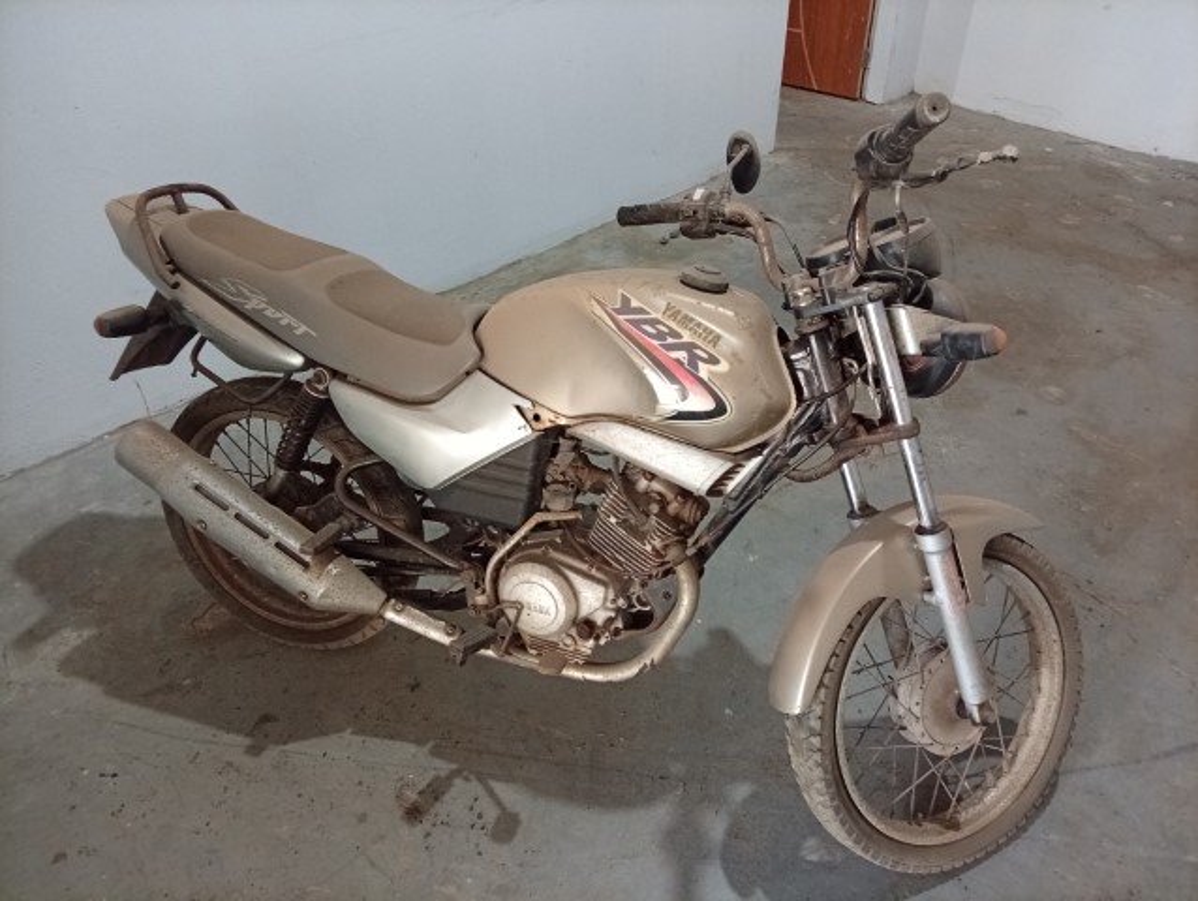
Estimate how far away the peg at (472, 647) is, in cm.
148.0
